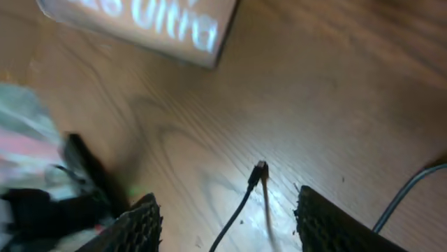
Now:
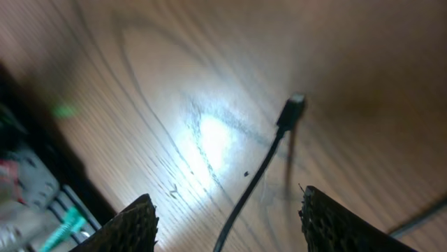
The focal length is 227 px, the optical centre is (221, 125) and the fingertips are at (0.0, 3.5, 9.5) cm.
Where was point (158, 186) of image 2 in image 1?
[188, 240]
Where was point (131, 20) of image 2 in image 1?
[166, 128]
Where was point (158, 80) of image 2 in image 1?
[182, 162]
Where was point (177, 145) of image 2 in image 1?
[197, 206]
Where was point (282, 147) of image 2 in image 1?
[258, 198]
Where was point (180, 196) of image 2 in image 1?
[202, 245]
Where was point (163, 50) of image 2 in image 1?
[184, 144]
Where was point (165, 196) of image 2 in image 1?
[193, 246]
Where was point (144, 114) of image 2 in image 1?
[177, 186]
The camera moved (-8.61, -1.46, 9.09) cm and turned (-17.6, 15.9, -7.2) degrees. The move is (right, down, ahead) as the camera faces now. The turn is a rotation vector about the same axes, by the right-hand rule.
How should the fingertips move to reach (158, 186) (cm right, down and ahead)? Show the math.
Same point in image 1: (188, 240)
Lens distortion: small
Corrected for the turn = (188, 240) rotated by (17.6, -15.9, 7.2) degrees = (116, 159)
Shift in x = 116 - 158 = -42 px
Pixels from centre = 116 - 221 = -105 px
Depth = (focal length × move right - pixels from centre × move ahead) / shift = (227 × (-8.61) - (-105) × 9.09) / (-42) = (-1954.47 - (-954.45)) / (-42) = -1000.02 / (-42) = 23.8 cm
Right of the camera = (x - centre x) × depth / focal length = (158 - 221) × 23.8 / 227 = -6.6 cm
Down from the camera = (y - centre y) × depth / focal length = (186 - 125) × 23.8 / 227 = 6.4 cm
From the fingertips = (right, down, depth) - fingertips = (-6.6, 6.4, 23.8) - (0.0, 3.5, 9.5) = (-6.6, 2.9, 14.3) cm
Between the fingers? no
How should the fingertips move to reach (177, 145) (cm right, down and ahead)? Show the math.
Same point in image 1: (197, 206)
Lens distortion: small
Corrected for the turn = (197, 206) rotated by (17.6, -15.9, 7.2) degrees = (127, 128)
Shift in x = 127 - 177 = -50 px
Pixels from centre = 127 - 221 = -94 px
Depth = (focal length × move right - pixels from centre × move ahead) / shift = (227 × (-8.61) - (-94) × 9.09) / (-50) = (-1954.47 - (-854.46)) / (-50) = -1100.01 / (-50) = 22.0 cm
Right of the camera = (x - centre x) × depth / focal length = (177 - 221) × 22.0 / 227 = -4.3 cm
Down from the camera = (y - centre y) × depth / focal length = (145 - 125) × 22.0 / 227 = 1.9 cm
From the fingertips = (right, down, depth) - fingertips = (-4.3, 1.9, 22.0) - (0.0, 3.5, 9.5) = (-4.3, -1.6, 12.5) cm
Between the fingers? no
